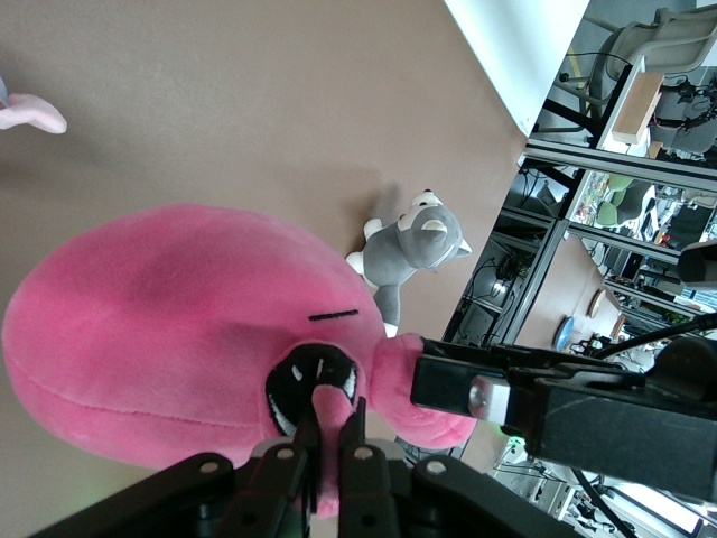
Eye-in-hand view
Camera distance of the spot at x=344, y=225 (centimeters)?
73.8 centimeters

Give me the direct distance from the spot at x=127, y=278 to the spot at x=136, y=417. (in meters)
0.057 meters

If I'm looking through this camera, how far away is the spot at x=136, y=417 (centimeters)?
17.2 centimeters

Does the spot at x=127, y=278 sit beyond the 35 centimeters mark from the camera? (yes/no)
No

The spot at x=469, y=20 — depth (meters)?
0.788 meters

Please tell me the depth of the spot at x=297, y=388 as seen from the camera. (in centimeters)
15.5 centimeters

